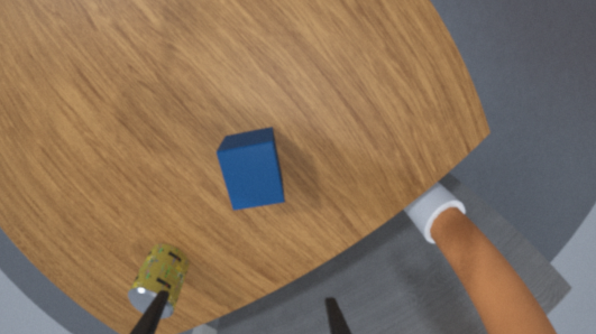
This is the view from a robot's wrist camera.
Query: Would the can @ 159,276 remain out ahead of the end effector after it moves 7 centimetres forward? Write 1 for yes and 0 for no.
Result: 1
Query: Would the block @ 251,168 remain out ahead of the end effector after it moves 20 centimetres forward? Write 1 for yes and 0 for no.
Result: 0
Query: Would the spot at pixel 65,182 remain out ahead of the end effector after it moves 30 centimetres forward? Write 1 for yes and 0 for no.
Result: 0
Query: Would the spot at pixel 382,117 remain out ahead of the end effector after it moves 50 centimetres forward? Write 1 for yes and 0 for no.
Result: 0
Query: Would the spot at pixel 323,223 remain out ahead of the end effector after it moves 40 centimetres forward? Write 1 for yes and 0 for no.
Result: 0
